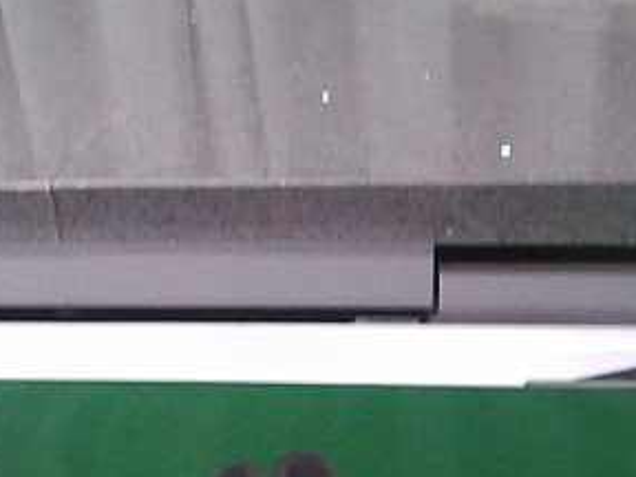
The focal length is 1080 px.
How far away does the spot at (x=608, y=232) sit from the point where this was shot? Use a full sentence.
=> Looking through the camera, the spot at (x=608, y=232) is about 23.8 inches away.
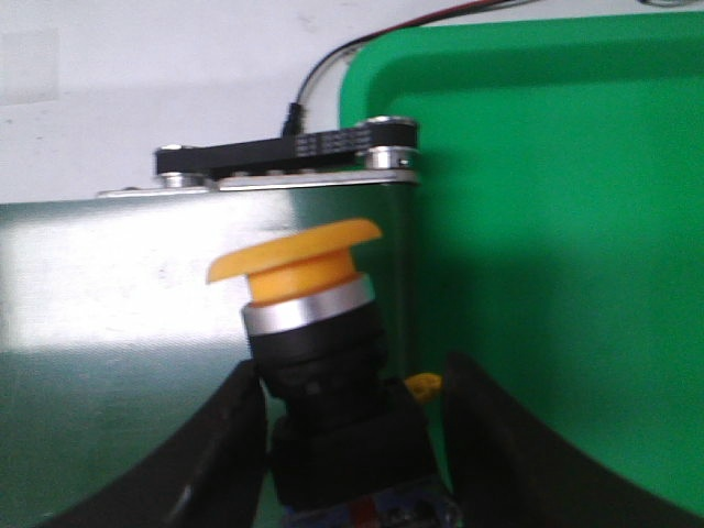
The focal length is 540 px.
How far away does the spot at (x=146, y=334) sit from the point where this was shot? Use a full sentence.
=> Looking through the camera, the spot at (x=146, y=334) is about 8.4 inches away.
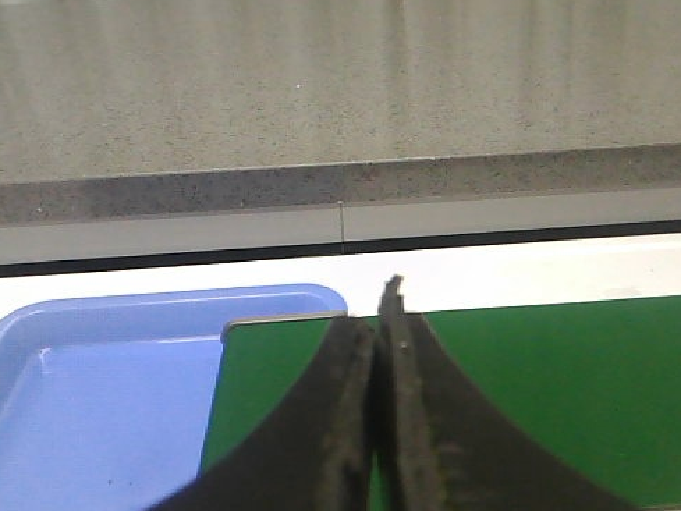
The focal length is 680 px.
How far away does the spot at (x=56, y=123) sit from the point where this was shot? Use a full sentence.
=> Looking through the camera, the spot at (x=56, y=123) is about 27.0 inches away.
